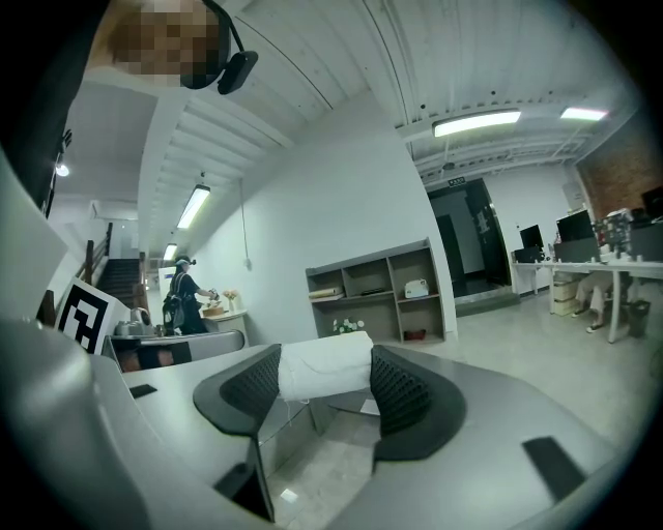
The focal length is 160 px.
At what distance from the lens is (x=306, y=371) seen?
0.097 metres

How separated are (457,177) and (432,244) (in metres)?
2.569

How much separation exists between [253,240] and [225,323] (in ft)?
3.056

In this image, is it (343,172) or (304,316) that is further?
(304,316)

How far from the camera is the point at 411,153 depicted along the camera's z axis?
6.117ft

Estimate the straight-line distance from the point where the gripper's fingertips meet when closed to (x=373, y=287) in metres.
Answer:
0.964

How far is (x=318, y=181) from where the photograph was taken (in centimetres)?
121.2

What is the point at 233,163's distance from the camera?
1.534 metres

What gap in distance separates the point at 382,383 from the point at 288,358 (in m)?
0.067

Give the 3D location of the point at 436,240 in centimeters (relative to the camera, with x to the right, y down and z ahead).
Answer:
(63.6, -15.7, 81.9)

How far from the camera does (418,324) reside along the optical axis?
875mm

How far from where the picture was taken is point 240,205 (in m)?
1.791

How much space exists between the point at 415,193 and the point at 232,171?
2135mm

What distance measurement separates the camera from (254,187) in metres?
1.654

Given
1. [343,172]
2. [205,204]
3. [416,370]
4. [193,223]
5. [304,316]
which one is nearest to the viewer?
[416,370]

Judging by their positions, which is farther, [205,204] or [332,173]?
[205,204]

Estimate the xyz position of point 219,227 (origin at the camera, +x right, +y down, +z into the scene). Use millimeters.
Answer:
(-1734, -621, 2095)

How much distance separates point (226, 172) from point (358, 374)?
244.8 cm

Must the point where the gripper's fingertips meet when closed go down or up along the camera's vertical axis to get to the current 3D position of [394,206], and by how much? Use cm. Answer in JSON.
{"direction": "up", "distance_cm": 44.8}

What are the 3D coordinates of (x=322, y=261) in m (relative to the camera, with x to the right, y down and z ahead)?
(-0.058, -0.043, 1.204)

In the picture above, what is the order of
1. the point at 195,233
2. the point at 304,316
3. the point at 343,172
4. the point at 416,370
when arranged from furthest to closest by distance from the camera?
1. the point at 195,233
2. the point at 304,316
3. the point at 343,172
4. the point at 416,370

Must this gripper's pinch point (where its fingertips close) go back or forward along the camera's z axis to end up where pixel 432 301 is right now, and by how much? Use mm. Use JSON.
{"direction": "forward", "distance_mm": 728}

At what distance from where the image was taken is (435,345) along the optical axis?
679 mm

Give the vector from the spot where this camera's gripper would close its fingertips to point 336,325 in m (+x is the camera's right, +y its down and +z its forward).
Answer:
(0.049, 0.358, 0.943)

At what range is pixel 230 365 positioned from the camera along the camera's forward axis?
0.219 ft

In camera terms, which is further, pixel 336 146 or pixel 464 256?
pixel 464 256

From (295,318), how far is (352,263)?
2.506 feet
